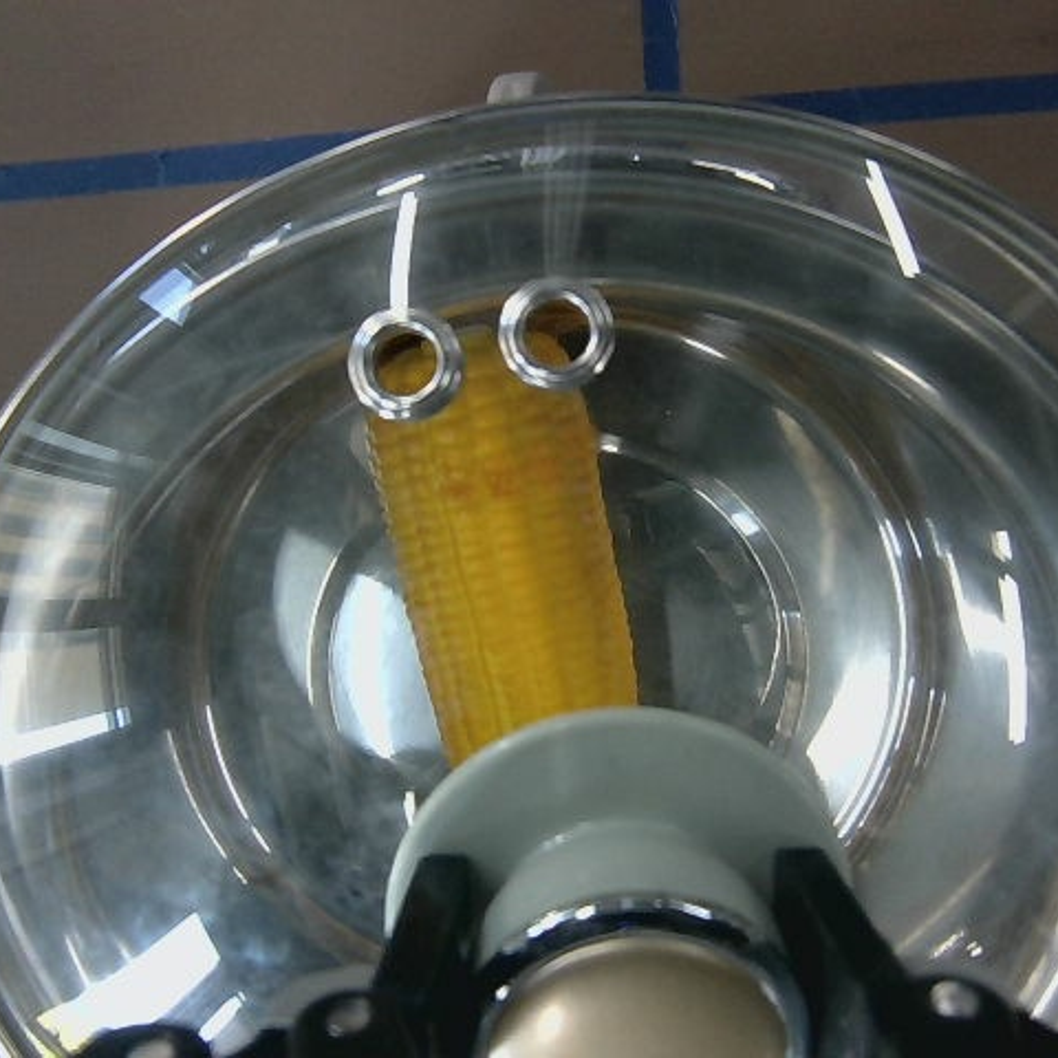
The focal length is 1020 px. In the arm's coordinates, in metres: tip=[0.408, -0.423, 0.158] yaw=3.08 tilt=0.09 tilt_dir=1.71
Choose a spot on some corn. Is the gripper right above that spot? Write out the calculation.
Corn: pixel (490, 486)
Going straight down, the gripper lands at: (572, 621)
Gap right in the image ≈ -0.021 m
Gap up in the image ≈ 0.057 m
Image right, in the arm's axes = (cos(yaw), sin(yaw)) = (cos(3.08), sin(3.08)) = (-0.998, 0.062)
Image up, in the arm's axes = (-sin(yaw), cos(yaw)) = (-0.062, -0.998)
Move = gap right · image right + gap up · image up = -0.021 · (-0.998, 0.062) + 0.057 · (-0.062, -0.998) = (0.017, -0.058) m
Goal = tip + move = (0.408, -0.423) + (0.017, -0.058) = (0.425, -0.481) m
Length of the move = √(0.017² + (-0.058)²) = 0.060 m
Lined up (within 0.02 m)? 0.060 ≥ 0.02, so no
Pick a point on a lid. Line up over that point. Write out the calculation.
Lid: pixel (814, 494)
Going straight down, the gripper lands at: (572, 621)
Gap right in the image ≈ 0.061 m
Gap up in the image ≈ 0.046 m
Image right, in the arm's axes = (cos(yaw), sin(yaw)) = (cos(3.08), sin(3.08)) = (-0.998, 0.062)
Image up, in the arm's axes = (-sin(yaw), cos(yaw)) = (-0.062, -0.998)
Move = gap right · image right + gap up · image up = 0.061 · (-0.998, 0.062) + 0.046 · (-0.062, -0.998) = (-0.064, -0.042) m
Goal = tip + move = (0.408, -0.423) + (-0.064, -0.042) = (0.344, -0.465) m
Length of the move = √((-0.064)² + (-0.042)²) = 0.077 m
Lined up before moving (within 0.02 m)? 0.077 ≥ 0.02, so no
